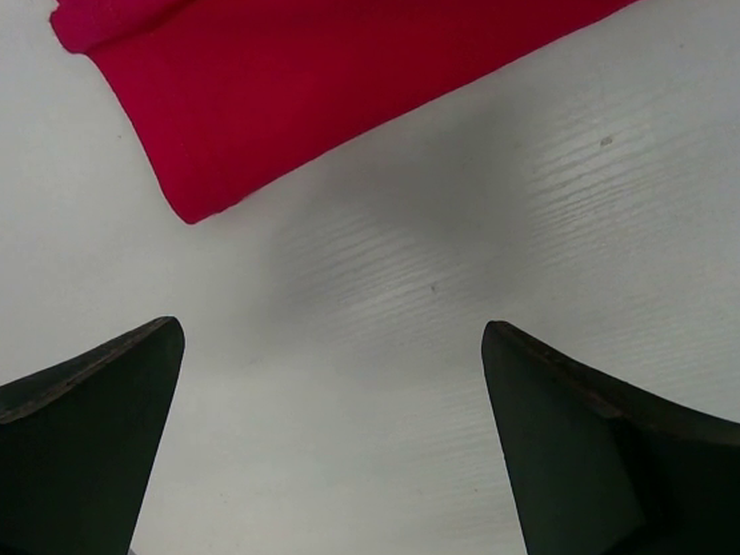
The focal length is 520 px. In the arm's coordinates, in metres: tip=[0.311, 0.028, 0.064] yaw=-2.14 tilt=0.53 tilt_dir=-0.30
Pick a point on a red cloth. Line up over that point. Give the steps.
Red cloth: pixel (247, 56)
Going straight down, the gripper lands at: (358, 267)
Error right in the picture ≈ -0.034 m
Error up in the picture ≈ 0.074 m
Picture right, in the arm's axes = (cos(yaw), sin(yaw)) = (cos(-2.14), sin(-2.14)) = (-0.539, -0.842)
Picture up, in the arm's axes = (-sin(yaw), cos(yaw)) = (0.842, -0.539)
Move = error right × picture right + error up × picture up = -0.034 × (-0.539, -0.842) + 0.074 × (0.842, -0.539) = (0.081, -0.011) m
New position = tip + move = (0.311, 0.028) + (0.081, -0.011) = (0.392, 0.017) m
Distance to move = √(0.081² + (-0.011)²) = 0.082 m
Lined up already (within 0.02 m)? 0.082 ≥ 0.02, so no
